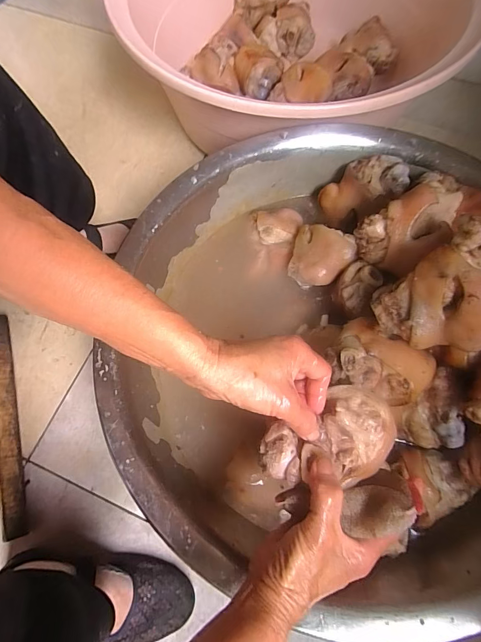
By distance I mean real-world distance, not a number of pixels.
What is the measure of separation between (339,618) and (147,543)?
10.12 inches

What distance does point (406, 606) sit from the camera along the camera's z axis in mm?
294

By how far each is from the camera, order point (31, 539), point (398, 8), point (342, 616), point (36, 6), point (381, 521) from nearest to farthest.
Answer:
point (381, 521)
point (342, 616)
point (31, 539)
point (398, 8)
point (36, 6)

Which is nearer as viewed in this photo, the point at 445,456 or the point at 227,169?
the point at 445,456

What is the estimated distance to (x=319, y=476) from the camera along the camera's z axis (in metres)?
0.248

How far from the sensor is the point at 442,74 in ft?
1.403

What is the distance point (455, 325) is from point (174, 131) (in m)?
0.594

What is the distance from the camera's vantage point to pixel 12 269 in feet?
0.678

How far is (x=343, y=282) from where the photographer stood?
1.401 feet

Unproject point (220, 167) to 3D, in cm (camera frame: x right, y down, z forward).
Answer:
(-2.5, -19.3, 44.5)

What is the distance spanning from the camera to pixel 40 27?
796 millimetres

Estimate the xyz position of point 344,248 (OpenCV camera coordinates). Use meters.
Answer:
(0.123, -0.086, 0.420)

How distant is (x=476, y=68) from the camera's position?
686 millimetres

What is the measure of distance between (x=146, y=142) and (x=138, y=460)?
1.913 feet

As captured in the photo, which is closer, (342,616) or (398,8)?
(342,616)

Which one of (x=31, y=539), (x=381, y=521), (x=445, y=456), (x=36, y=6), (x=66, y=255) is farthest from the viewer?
(x=36, y=6)

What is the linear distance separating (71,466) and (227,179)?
1.427 ft

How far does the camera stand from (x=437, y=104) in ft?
2.290

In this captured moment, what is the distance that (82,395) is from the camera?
510 millimetres

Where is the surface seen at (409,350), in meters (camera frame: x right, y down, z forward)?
(0.164, 0.029, 0.344)

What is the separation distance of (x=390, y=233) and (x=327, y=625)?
364 millimetres

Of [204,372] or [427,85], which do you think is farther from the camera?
[427,85]

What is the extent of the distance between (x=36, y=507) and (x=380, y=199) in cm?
58.8
